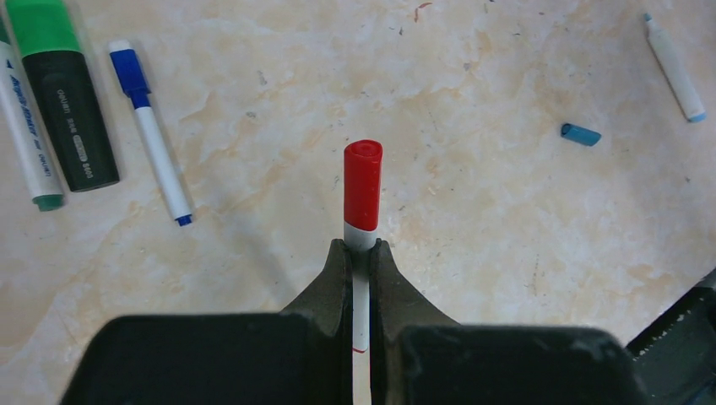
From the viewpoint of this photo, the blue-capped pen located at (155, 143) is 20.7 centimeters away.
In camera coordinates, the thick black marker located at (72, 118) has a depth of 19.2 centimeters.
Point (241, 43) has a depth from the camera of 23.4 centimeters.
